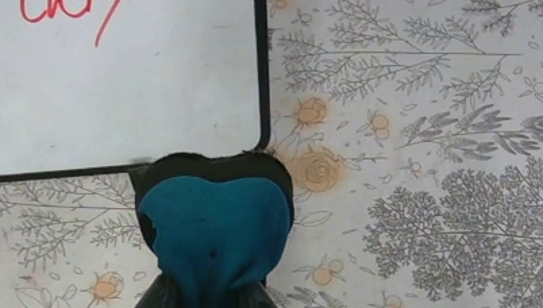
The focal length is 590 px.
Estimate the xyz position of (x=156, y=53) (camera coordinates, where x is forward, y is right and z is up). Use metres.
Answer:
(0.298, -0.059, 0.050)

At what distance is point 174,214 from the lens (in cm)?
12.6

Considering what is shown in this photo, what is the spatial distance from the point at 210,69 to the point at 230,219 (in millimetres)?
191

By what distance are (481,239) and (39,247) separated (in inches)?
10.98

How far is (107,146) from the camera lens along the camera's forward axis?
0.33 meters

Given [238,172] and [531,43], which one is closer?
[238,172]

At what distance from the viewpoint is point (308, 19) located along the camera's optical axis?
40.5 centimetres

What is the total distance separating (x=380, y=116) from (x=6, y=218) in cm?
25.1

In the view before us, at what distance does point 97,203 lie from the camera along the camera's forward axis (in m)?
0.37

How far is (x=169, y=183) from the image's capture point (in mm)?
125

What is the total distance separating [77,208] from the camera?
36.6 cm

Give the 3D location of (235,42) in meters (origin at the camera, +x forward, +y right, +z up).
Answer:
(0.298, -0.019, 0.055)

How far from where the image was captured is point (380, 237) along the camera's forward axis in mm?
373

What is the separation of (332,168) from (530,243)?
0.13m

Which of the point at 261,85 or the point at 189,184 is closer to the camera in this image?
the point at 189,184

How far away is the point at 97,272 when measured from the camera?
356mm

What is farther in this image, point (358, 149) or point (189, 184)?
point (358, 149)

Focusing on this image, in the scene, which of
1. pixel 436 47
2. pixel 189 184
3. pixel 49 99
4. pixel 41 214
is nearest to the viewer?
pixel 189 184

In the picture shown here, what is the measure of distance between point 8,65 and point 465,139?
0.910ft

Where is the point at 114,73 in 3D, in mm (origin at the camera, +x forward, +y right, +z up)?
(304, -82, 41)

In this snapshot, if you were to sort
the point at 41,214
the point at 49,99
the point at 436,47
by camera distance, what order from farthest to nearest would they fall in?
the point at 436,47 > the point at 41,214 > the point at 49,99

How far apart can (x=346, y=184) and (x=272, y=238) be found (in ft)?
0.84

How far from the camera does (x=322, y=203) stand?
14.79 inches
